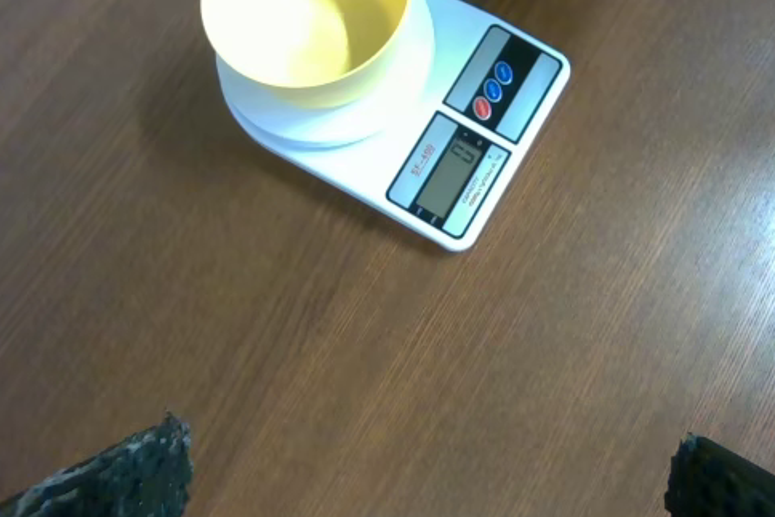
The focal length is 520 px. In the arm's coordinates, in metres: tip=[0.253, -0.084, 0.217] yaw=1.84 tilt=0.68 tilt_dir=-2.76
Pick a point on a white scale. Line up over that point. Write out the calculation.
White scale: pixel (421, 148)
Going straight down, the gripper lands at: (470, 412)
Offset right in the picture ≈ -0.030 m
Offset up in the picture ≈ 0.164 m
Picture right, in the arm's axes = (cos(yaw), sin(yaw)) = (cos(1.84), sin(1.84)) = (-0.266, 0.964)
Picture up, in the arm's axes = (-sin(yaw), cos(yaw)) = (-0.964, -0.266)
Move = offset right × picture right + offset up × picture up = -0.030 × (-0.266, 0.964) + 0.164 × (-0.964, -0.266) = (-0.150, -0.073) m
Target = tip + move = (0.253, -0.084) + (-0.150, -0.073) = (0.103, -0.157) m
Length of the move = √((-0.150)² + (-0.073)²) = 0.167 m
Already lined up (within 0.02 m)? 0.167 ≥ 0.02, so no
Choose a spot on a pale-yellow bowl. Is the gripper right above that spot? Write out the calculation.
Pale-yellow bowl: pixel (303, 37)
Going straight down, the gripper lands at: (470, 412)
Offset right in the picture ≈ -0.104 m
Offset up in the picture ≈ 0.232 m
Picture right, in the arm's axes = (cos(yaw), sin(yaw)) = (cos(1.84), sin(1.84)) = (-0.266, 0.964)
Picture up, in the arm's axes = (-sin(yaw), cos(yaw)) = (-0.964, -0.266)
Move = offset right × picture right + offset up × picture up = -0.104 × (-0.266, 0.964) + 0.232 × (-0.964, -0.266) = (-0.196, -0.162) m
Target = tip + move = (0.253, -0.084) + (-0.196, -0.162) = (0.057, -0.246) m
Length of the move = √((-0.196)² + (-0.162)²) = 0.254 m
Lined up (within 0.02 m)? 0.254 ≥ 0.02, so no
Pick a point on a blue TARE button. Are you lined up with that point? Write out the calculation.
Blue TARE button: pixel (503, 69)
Going straight down, the gripper lands at: (470, 412)
Offset right in the picture ≈ 0.023 m
Offset up in the picture ≈ 0.220 m
Picture right, in the arm's axes = (cos(yaw), sin(yaw)) = (cos(1.84), sin(1.84)) = (-0.266, 0.964)
Picture up, in the arm's axes = (-sin(yaw), cos(yaw)) = (-0.964, -0.266)
Move = offset right × picture right + offset up × picture up = 0.023 × (-0.266, 0.964) + 0.220 × (-0.964, -0.266) = (-0.218, -0.036) m
Target = tip + move = (0.253, -0.084) + (-0.218, -0.036) = (0.035, -0.120) m
Length of the move = √((-0.218)² + (-0.036)²) = 0.221 m
Lined up (within 0.02 m)? 0.221 ≥ 0.02, so no
